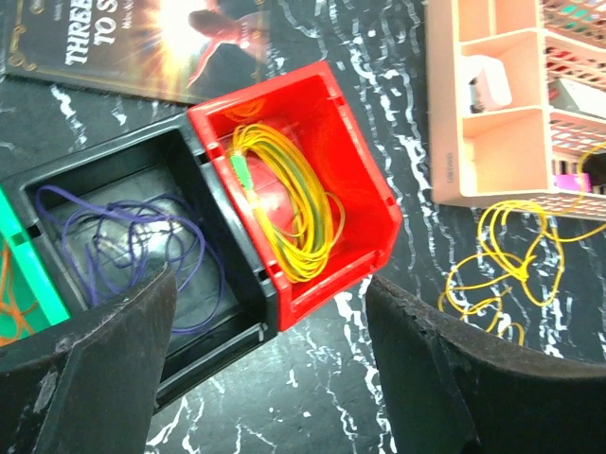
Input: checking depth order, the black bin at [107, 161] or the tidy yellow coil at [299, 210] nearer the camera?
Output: black bin
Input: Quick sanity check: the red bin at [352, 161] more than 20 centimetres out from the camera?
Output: Yes.
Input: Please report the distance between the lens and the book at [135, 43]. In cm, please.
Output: 33.0
